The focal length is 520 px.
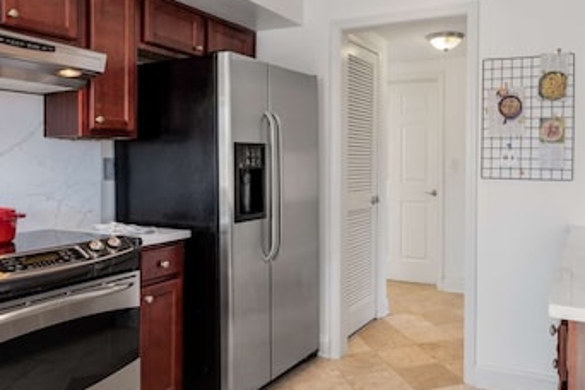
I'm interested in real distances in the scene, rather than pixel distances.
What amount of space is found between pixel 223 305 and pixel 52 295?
84cm

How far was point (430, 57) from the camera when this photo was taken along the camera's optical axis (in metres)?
4.90

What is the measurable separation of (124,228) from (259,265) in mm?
704

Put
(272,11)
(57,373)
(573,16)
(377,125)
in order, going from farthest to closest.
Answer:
1. (377,125)
2. (272,11)
3. (573,16)
4. (57,373)

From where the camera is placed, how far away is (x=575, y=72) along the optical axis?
2522 millimetres

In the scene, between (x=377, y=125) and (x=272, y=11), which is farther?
(x=377, y=125)

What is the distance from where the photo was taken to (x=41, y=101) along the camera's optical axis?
2.64m

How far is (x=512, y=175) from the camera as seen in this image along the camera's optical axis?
2.71 m

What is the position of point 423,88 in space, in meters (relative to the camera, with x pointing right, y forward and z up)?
(1.32, 5.05, 1.08)

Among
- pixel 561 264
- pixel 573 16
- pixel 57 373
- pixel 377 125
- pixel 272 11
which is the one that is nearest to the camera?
pixel 561 264

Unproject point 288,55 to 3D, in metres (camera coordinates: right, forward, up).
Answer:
(-0.02, 3.42, 0.93)

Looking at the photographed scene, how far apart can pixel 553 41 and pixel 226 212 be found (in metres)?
1.90

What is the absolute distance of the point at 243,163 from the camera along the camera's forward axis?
2636 millimetres

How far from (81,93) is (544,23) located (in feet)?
7.68

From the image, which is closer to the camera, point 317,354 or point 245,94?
point 245,94

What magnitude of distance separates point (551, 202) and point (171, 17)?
2.27 metres

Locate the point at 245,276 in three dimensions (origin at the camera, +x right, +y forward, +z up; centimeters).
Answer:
(-22, 266, -40)

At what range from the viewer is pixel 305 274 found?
3.13 meters

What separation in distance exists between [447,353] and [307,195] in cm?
140

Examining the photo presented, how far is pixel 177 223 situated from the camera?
8.90 feet

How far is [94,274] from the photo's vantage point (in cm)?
209

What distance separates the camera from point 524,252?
2704 mm

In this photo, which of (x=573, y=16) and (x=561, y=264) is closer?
(x=561, y=264)
